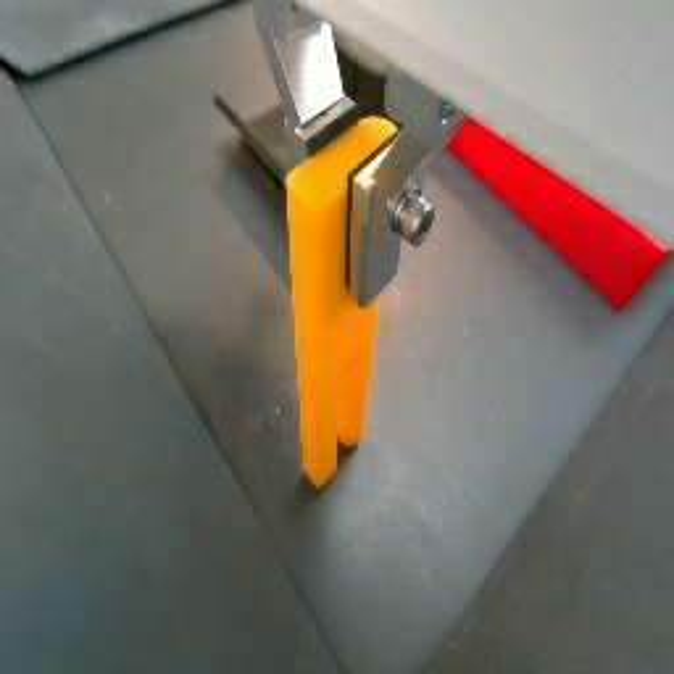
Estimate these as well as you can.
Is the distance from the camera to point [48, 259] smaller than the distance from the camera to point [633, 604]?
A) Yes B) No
B) No

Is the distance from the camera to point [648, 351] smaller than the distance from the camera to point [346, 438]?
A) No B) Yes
A) No

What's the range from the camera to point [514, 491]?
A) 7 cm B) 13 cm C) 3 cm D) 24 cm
D) 24 cm

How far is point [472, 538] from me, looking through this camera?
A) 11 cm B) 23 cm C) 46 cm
B) 23 cm

